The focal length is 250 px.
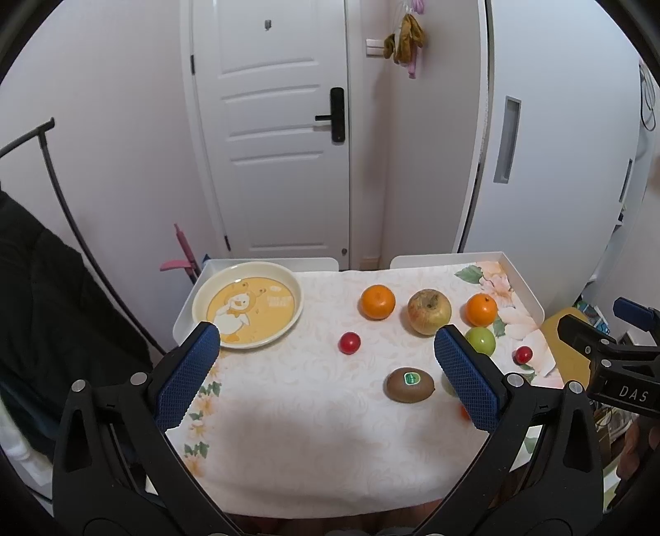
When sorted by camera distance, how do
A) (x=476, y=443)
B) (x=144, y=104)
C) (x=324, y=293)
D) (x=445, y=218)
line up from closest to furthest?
1. (x=476, y=443)
2. (x=324, y=293)
3. (x=445, y=218)
4. (x=144, y=104)

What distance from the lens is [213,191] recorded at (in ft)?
4.221

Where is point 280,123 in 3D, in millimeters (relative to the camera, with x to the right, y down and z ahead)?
(-230, -618, 1093)

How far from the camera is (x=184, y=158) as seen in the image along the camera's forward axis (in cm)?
103.9

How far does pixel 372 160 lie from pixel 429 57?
0.701 m

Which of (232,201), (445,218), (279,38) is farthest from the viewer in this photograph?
(232,201)

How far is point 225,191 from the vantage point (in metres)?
1.289

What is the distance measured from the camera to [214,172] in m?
1.220

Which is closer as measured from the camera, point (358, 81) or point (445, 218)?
point (445, 218)

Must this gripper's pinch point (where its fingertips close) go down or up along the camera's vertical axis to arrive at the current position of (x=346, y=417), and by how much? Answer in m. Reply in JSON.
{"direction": "down", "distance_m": 0.177}

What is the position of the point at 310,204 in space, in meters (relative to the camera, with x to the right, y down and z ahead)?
(-0.097, -0.259, 1.359)

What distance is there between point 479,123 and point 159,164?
1.119m

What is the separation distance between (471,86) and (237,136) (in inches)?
42.63

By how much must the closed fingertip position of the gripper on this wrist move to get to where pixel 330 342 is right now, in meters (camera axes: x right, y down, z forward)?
(0.003, 0.104, 0.244)

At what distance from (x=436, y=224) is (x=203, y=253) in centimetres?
118.2

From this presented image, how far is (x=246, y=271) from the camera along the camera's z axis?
484 mm

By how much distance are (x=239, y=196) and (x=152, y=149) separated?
57.8 centimetres

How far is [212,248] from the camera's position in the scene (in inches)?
55.16

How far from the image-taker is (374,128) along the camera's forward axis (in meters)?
1.105

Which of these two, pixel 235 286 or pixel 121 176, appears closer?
pixel 235 286

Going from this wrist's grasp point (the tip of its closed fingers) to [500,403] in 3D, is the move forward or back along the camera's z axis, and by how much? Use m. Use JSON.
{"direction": "back", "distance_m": 0.076}

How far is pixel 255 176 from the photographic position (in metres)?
1.252

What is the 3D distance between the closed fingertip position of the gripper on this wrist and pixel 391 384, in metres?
0.220

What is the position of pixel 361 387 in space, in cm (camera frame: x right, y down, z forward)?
(4.5, 18.4, 31.0)

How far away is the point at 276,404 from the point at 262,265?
0.885 feet

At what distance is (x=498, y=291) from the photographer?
0.433 m

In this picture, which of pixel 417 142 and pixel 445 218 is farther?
pixel 417 142
